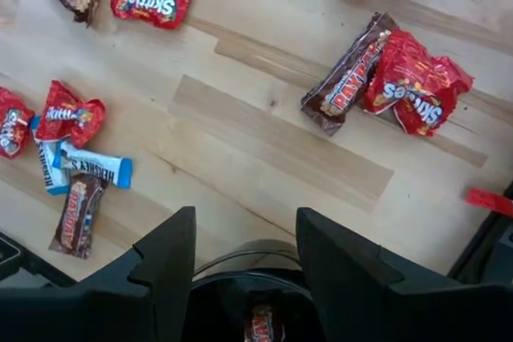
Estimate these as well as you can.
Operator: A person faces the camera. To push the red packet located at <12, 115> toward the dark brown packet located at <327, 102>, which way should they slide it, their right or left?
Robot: left
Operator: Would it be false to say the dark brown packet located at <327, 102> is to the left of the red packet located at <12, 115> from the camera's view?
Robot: yes
